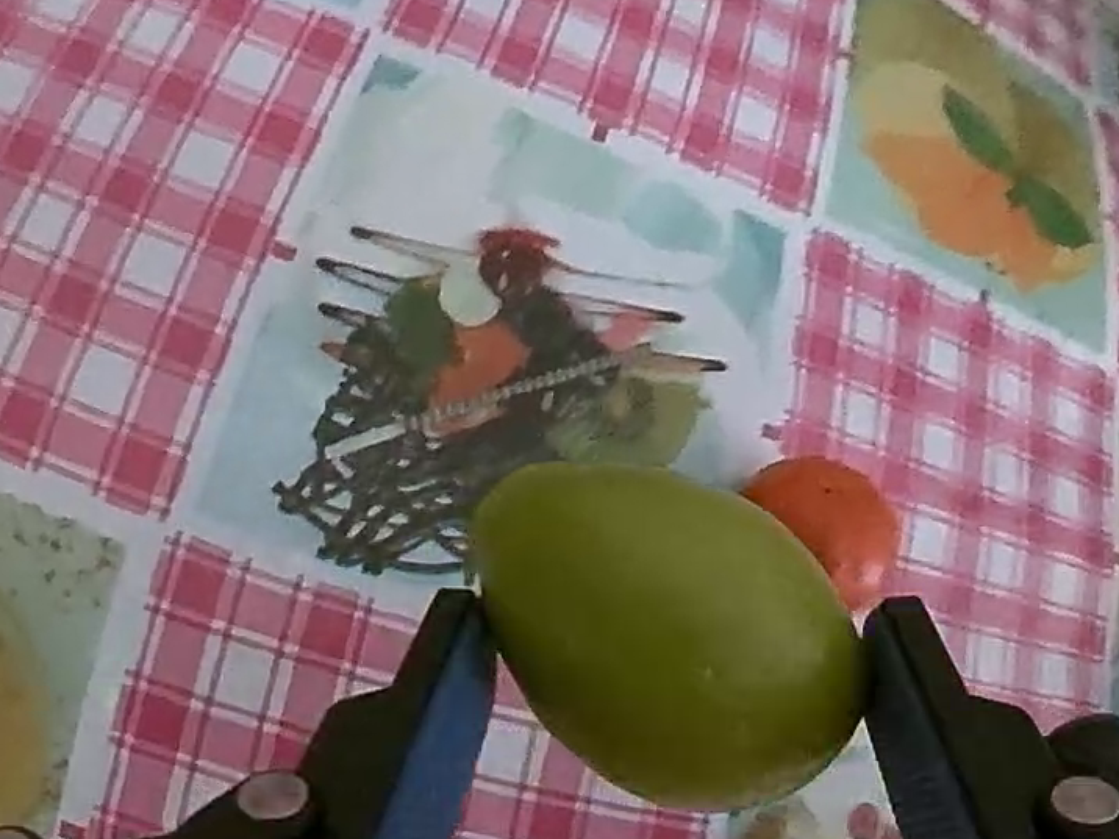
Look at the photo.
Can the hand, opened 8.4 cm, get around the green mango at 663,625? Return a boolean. True
